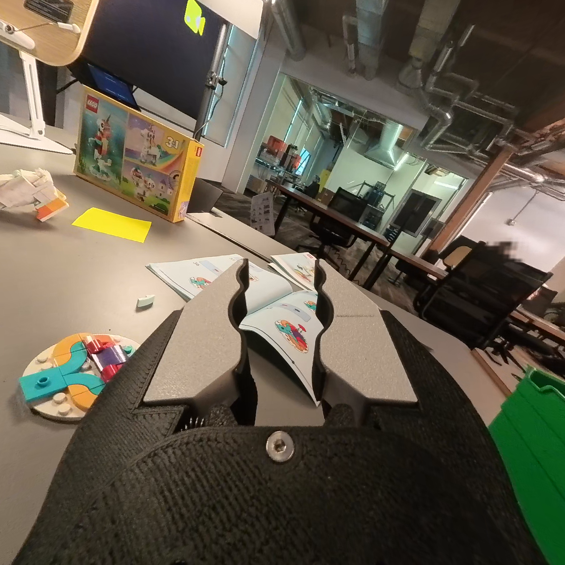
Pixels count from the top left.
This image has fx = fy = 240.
Query: If you measured straight from the open instruction booklet at x=284, y=318 to the yellow paper at x=111, y=224 with a ruler, what would you get?
Result: 27.5cm.
Query: what is distance of the green bin at x=532, y=434 to the camera
Result: 20.0cm.
Query: Give the 3D distance separating the green bin at x=532, y=434 and the spot at x=18, y=523.
Result: 33.4cm.
Query: Of the open instruction booklet at x=284, y=318 and the yellow paper at x=111, y=224, which one is farther from the camera?
Result: The yellow paper.
Query: How far from the spot at x=464, y=210 is the spot at x=442, y=61?
Result: 223.0cm.
Query: So how far away from us is the spot at x=18, y=523 in this picture?
Result: 9.4cm.
Query: Which one is closer to the lens, the spot at x=282, y=211 or the spot at x=25, y=185, in this image?
Result: The spot at x=25, y=185.
Query: Compute the norm of the vector from the spot at x=25, y=185 to the spot at x=92, y=311.
Result: 17.1cm.
